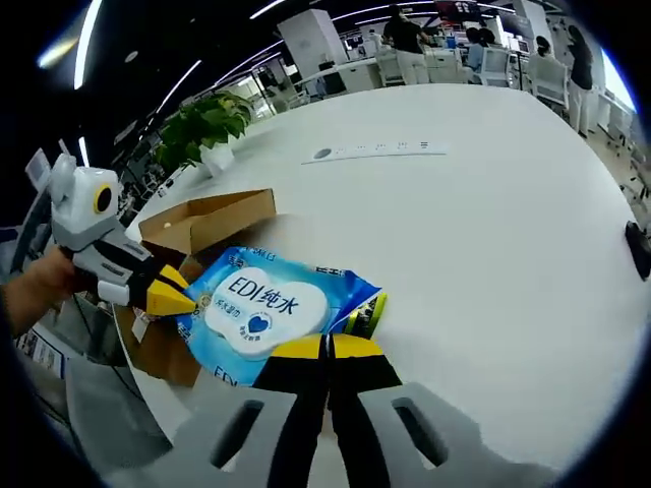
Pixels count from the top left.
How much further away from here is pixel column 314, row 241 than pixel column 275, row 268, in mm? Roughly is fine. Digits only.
98
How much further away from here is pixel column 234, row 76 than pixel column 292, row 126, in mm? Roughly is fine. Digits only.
3725
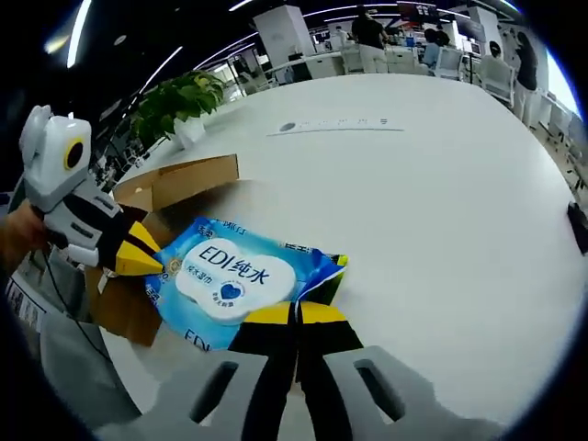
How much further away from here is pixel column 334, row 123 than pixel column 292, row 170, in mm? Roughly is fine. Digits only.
68
